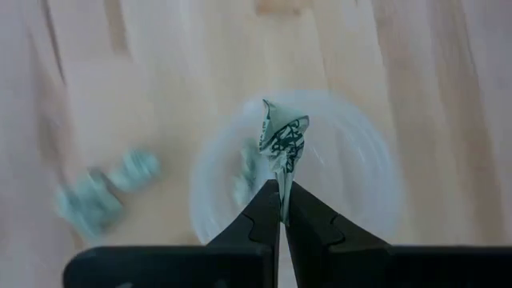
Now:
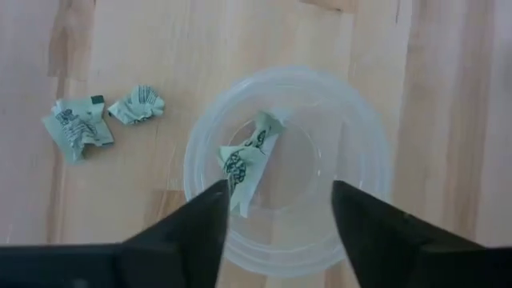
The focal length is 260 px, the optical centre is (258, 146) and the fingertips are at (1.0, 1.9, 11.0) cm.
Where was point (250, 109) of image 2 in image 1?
[239, 140]
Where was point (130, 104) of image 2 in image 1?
[127, 171]
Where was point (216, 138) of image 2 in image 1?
[217, 177]
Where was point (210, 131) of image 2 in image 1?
[209, 175]
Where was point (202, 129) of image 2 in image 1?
[202, 175]
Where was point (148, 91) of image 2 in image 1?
[140, 154]
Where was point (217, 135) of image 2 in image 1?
[217, 175]
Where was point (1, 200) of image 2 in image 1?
out of view
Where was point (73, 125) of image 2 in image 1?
[82, 207]
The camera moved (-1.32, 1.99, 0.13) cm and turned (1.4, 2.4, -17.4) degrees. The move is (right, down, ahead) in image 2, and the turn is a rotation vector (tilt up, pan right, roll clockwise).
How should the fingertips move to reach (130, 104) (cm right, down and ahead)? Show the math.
Same point in image 1: (127, 171)
Lens distortion: small
Corrected for the turn = (127, 171) rotated by (-1.4, -2.4, 17.4) degrees = (111, 135)
Parallax in y = 135 - 104 = 31 px
Pixels from centre = 135 - 146 = -11 px
Depth = (focal length * move down - pixels from centre * move ahead) / parallax = (260 * 1.99 - (-11) * 0.13) / 31 = (517.4 - (-1.43)) / 31 = 518.83 / 31 = 16.7 cm
Right of the camera = (x - centre x) * depth / focal length = (130 - 258) * 16.7 / 260 = -8.2 cm
Down from the camera = (y - centre y) * depth / focal length = (104 - 146) * 16.7 / 260 = -2.7 cm
Offset = (right, down, depth) - fingertips = (-8.2, -2.7, 16.7) - (1.0, 1.9, 11.0) = (-9.2, -4.6, 5.7) cm
Between the fingers? no
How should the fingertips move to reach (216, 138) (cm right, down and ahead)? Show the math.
Same point in image 1: (217, 177)
Lens distortion: small
Corrected for the turn = (217, 177) rotated by (-1.4, -2.4, 17.4) degrees = (197, 168)
Parallax in y = 168 - 138 = 30 px
Pixels from centre = 168 - 146 = 22 px
Depth = (focal length * move down - pixels from centre * move ahead) / parallax = (260 * 1.99 - 22 * 0.13) / 30 = (517.4 - 2.86) / 30 = 514.54 / 30 = 17.2 cm
Right of the camera = (x - centre x) * depth / focal length = (216 - 258) * 17.2 / 260 = -2.8 cm
Down from the camera = (y - centre y) * depth / focal length = (138 - 146) * 17.2 / 260 = -0.5 cm
Offset = (right, down, depth) - fingertips = (-2.8, -0.5, 17.2) - (1.0, 1.9, 11.0) = (-3.8, -2.4, 6.2) cm
Between the fingers? no
